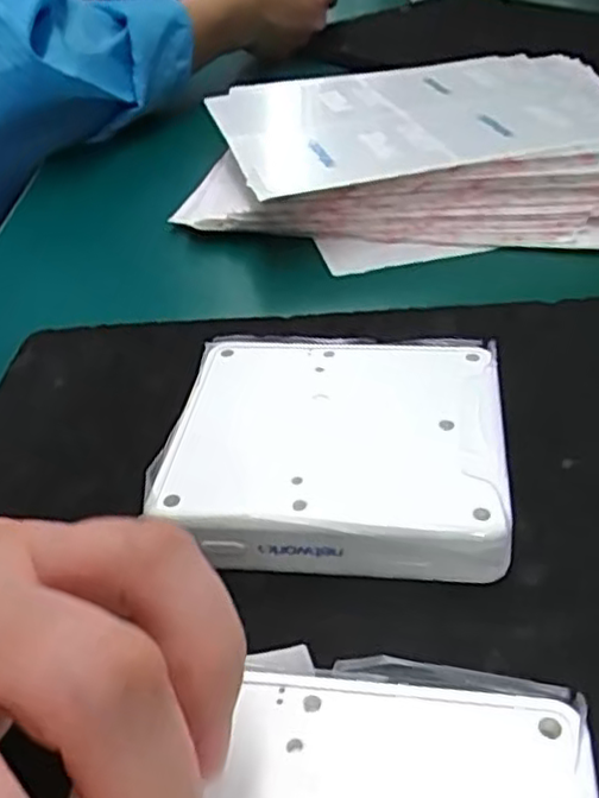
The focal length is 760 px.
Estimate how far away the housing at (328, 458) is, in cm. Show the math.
Endpoints: (146, 470), (508, 475)
True size ≈ 10.7 cm
Apparent size = sqrt((508 - 146)^2 + (475 - 470)^2) = 362 px
Depth = focal length * true size / apparent size = 760 * 10.7 / 362 = 22.5 cm
